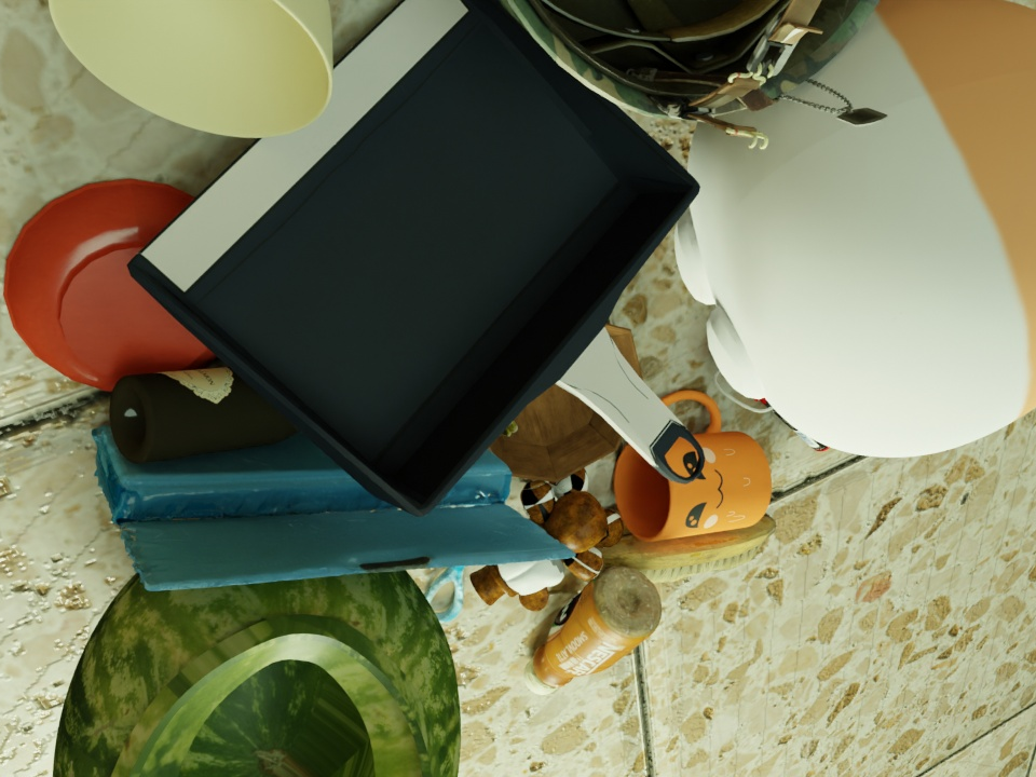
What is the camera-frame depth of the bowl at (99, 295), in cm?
52.0
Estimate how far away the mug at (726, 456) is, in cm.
77.1
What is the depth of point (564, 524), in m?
0.694
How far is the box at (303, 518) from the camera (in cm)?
55.7
